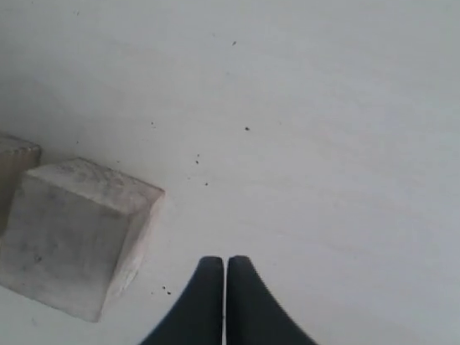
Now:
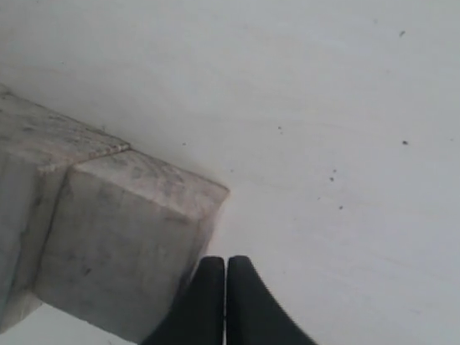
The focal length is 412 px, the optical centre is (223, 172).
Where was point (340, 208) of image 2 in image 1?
[218, 187]
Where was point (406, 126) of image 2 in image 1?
[260, 116]
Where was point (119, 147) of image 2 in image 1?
[28, 149]
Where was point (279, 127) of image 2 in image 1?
[163, 124]
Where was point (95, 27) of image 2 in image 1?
[5, 49]
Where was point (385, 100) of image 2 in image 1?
[242, 97]
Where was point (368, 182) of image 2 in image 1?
[237, 164]
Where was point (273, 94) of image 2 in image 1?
[155, 97]
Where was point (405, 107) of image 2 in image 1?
[258, 102]
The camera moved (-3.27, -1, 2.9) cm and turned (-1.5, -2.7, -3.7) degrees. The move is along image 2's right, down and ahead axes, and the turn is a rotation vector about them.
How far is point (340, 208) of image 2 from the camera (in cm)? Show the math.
In image 1: (218, 187)
Lens distortion: small
With the camera's turn undone = (218, 187) rotated by (1.5, 2.7, 3.7) degrees = (237, 176)
Disparity in x = 237 − 340 = -103 px
Pixels from centre = 237 − 223 = 14 px
Depth = (focal length × move right − pixels from centre × move ahead) / disparity = (412 × (-3.27) − 14 × 2.9) / (-103) = (-1347.24 − 40.6) / (-103) = -1387.84 / (-103) = 13.5 cm
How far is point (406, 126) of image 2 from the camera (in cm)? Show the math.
In image 1: (260, 116)
Lens distortion: small
With the camera's turn undone = (260, 116) rotated by (1.5, 2.7, 3.7) degrees = (284, 108)
Disparity in x = 284 − 406 = -122 px
Pixels from centre = 284 − 223 = 61 px
Depth = (focal length × move right − pixels from centre × move ahead) / disparity = (412 × (-3.27) − 61 × 2.9) / (-122) = (-1347.24 − 176.9) / (-122) = -1524.14 / (-122) = 12.5 cm
